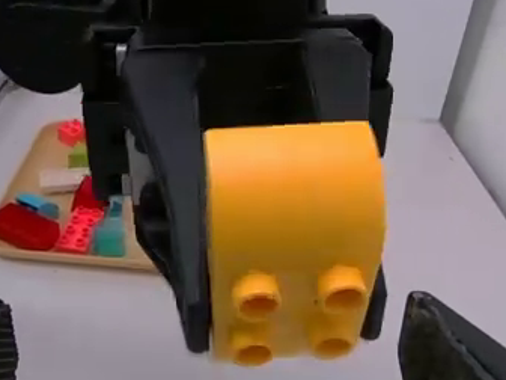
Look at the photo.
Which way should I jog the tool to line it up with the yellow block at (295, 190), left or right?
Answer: right
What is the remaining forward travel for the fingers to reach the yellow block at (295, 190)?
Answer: 1.8 cm
